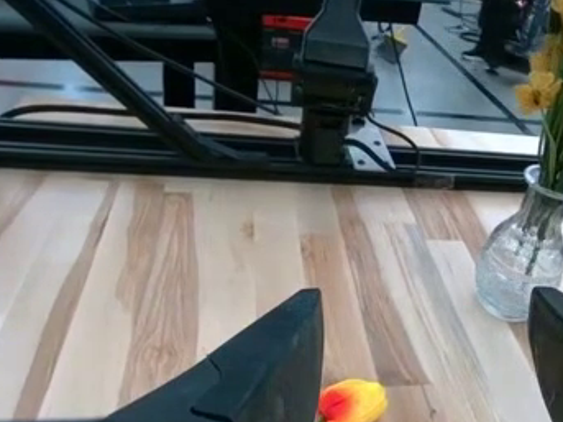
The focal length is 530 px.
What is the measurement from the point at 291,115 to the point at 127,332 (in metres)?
0.449

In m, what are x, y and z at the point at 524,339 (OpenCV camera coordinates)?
(0.212, 0.112, 0.433)

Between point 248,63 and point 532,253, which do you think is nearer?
point 532,253

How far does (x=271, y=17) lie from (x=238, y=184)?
1.260 ft

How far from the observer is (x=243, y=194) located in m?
0.604

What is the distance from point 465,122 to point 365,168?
2547 millimetres

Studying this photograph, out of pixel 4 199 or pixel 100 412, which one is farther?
pixel 4 199

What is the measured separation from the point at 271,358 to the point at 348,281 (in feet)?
1.384

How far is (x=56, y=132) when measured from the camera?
2.138 feet

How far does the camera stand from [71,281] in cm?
47.0

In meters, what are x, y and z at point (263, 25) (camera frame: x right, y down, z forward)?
(-0.025, -0.303, 0.892)

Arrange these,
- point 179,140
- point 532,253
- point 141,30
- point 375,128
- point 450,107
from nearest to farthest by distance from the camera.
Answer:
point 532,253 < point 179,140 < point 375,128 < point 141,30 < point 450,107

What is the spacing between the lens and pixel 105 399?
0.373 meters

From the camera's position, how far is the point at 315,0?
2.806 feet

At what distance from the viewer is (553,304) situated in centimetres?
8.7

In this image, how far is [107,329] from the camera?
1.403 ft

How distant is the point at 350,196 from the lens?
61.7cm
